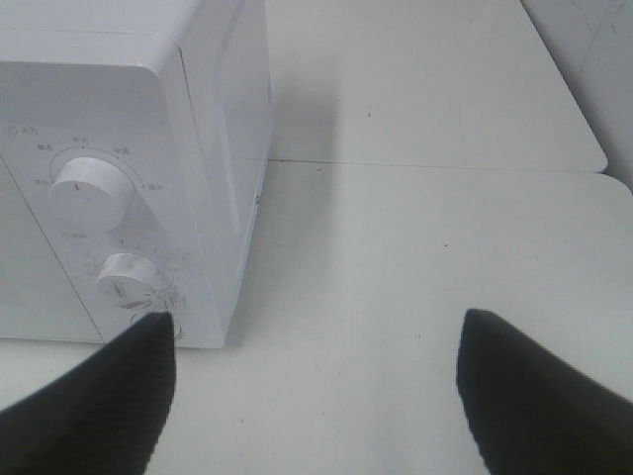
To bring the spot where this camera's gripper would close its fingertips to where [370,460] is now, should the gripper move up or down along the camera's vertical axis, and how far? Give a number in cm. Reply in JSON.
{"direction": "down", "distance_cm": 13.6}

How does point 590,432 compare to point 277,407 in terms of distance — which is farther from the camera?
point 277,407

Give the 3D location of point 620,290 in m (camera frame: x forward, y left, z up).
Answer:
(0.453, -0.276, -0.065)

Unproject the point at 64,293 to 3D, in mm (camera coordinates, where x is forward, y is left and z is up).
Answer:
(341, 172, -51)

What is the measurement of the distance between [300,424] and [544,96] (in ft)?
1.80

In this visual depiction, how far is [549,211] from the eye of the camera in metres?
0.52

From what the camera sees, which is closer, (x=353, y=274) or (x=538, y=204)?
(x=353, y=274)

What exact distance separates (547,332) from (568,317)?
0.093 feet

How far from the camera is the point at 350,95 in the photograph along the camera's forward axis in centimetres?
67.5

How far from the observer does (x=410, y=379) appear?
1.270 feet

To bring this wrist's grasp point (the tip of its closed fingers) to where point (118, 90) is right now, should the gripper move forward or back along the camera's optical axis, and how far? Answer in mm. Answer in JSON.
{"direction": "forward", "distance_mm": 107}

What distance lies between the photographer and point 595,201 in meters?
0.54

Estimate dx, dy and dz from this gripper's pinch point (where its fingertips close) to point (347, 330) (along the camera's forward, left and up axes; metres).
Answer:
(0.296, -0.027, -0.063)

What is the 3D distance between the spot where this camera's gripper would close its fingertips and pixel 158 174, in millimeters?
171

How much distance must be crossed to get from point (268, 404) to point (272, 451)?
1.35 inches

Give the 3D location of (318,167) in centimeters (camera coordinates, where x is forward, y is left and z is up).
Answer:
(56.8, -0.4, 5.8)

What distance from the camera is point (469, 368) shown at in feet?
0.38

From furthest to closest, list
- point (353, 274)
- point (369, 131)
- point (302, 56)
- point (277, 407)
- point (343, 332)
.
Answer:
point (302, 56), point (369, 131), point (353, 274), point (343, 332), point (277, 407)

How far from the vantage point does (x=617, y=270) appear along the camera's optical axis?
0.47 m

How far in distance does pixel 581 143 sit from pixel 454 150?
0.512 ft

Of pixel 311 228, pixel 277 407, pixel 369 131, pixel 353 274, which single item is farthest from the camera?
pixel 369 131

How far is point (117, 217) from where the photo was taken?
0.847 feet

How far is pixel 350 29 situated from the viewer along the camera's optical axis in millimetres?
817

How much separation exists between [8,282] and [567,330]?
1.417 feet

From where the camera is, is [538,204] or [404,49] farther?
[404,49]

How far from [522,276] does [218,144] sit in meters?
0.31

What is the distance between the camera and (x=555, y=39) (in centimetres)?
74.7
